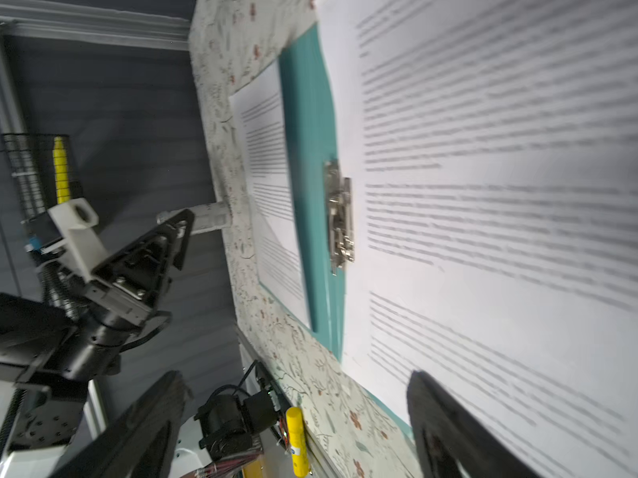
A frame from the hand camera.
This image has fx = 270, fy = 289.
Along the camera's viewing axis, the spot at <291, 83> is 0.27 m out.
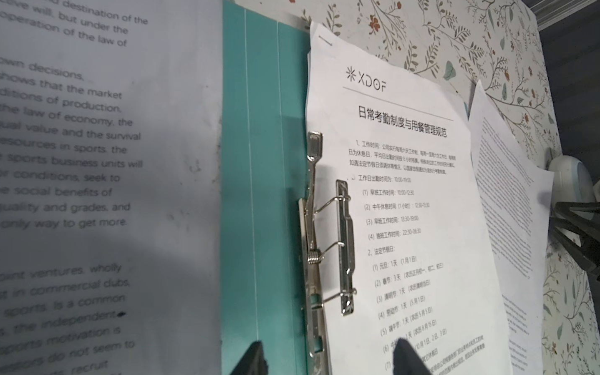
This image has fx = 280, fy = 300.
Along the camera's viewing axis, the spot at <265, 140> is 0.16 m out.
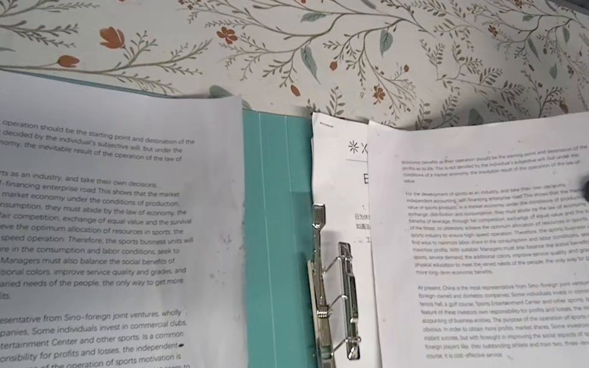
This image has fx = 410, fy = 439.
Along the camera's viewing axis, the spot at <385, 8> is 0.41 m out.
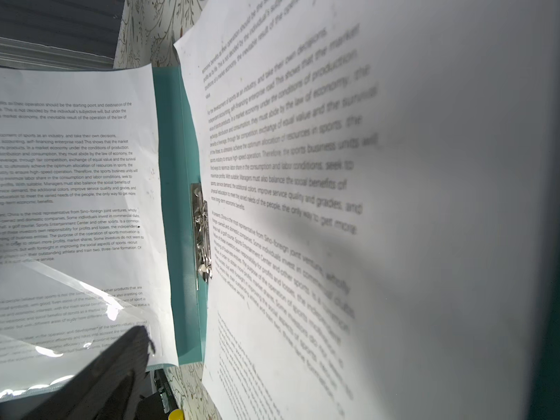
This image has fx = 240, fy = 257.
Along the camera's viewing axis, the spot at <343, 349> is 0.11 m out.
